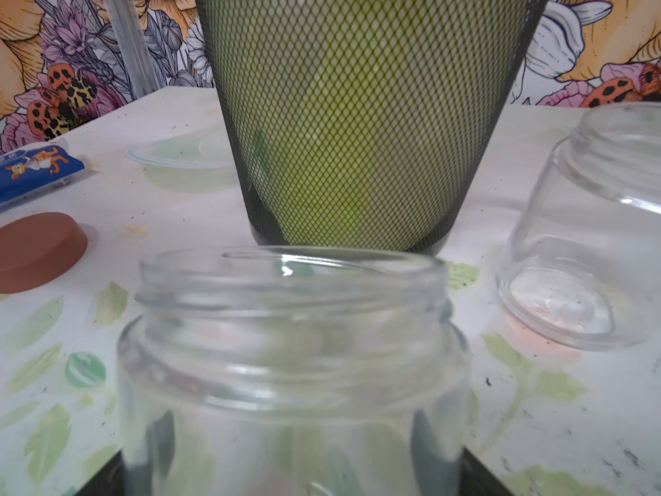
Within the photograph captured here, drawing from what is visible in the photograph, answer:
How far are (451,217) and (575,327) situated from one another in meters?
0.10

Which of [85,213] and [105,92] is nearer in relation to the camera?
[85,213]

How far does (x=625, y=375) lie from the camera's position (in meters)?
0.19

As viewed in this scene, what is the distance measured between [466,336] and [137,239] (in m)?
0.27

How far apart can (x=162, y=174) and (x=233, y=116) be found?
0.700 feet

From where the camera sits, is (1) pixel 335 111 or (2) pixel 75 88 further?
(2) pixel 75 88

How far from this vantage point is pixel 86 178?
0.33 m

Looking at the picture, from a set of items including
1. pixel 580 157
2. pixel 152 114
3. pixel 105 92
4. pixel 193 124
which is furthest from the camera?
pixel 105 92

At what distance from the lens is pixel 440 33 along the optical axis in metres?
0.14

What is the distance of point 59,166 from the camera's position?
325 mm

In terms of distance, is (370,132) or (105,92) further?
(105,92)

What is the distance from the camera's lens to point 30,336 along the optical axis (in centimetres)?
18.1

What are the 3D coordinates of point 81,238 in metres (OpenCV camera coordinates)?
(-0.219, -0.008, 0.244)

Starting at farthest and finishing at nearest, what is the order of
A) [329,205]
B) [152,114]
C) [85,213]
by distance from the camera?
[152,114] > [85,213] > [329,205]

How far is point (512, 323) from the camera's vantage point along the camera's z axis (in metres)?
0.21

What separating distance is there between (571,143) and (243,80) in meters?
0.16

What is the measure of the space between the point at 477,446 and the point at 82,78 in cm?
76.1

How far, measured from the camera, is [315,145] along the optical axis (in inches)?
6.68

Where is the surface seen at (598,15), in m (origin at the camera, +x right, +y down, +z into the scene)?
(0.329, -0.269, 0.452)

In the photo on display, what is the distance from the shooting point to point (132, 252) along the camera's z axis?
247mm

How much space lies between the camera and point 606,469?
0.511 feet

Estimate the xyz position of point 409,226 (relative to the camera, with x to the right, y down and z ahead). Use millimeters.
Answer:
(52, -13, 219)

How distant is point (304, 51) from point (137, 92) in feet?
2.27
